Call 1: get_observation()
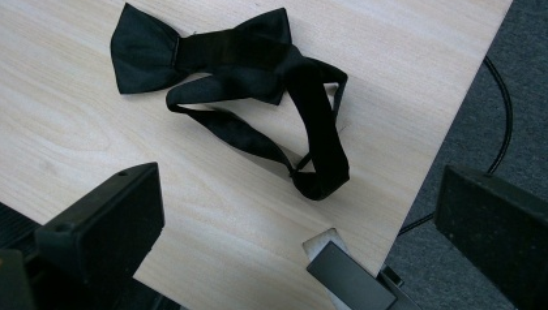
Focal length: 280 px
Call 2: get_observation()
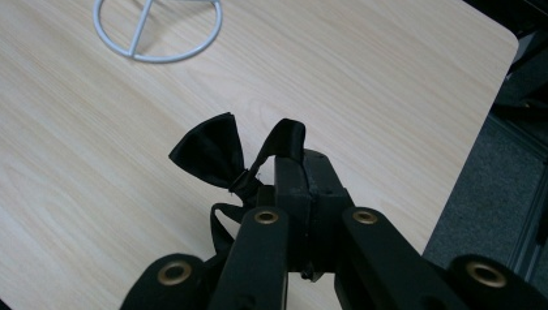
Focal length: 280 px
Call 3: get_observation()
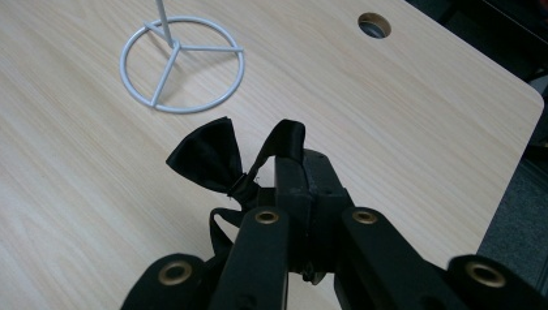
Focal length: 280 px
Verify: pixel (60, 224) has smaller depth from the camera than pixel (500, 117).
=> Yes.
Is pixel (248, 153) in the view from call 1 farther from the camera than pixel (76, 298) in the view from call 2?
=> No.
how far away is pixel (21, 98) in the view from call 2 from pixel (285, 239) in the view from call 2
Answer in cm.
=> 32.0 cm.
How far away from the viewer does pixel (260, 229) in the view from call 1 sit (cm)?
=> 15.7 cm.
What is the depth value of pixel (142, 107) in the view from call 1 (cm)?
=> 16.5 cm.
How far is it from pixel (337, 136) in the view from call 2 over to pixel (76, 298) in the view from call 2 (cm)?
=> 26.9 cm.
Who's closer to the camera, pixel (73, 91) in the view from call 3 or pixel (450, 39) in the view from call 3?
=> Pixel (73, 91) in the view from call 3.
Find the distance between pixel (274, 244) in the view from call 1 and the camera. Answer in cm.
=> 15.6 cm.
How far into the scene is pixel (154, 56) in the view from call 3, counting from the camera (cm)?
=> 32.5 cm.
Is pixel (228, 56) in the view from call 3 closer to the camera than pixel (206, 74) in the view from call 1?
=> No.
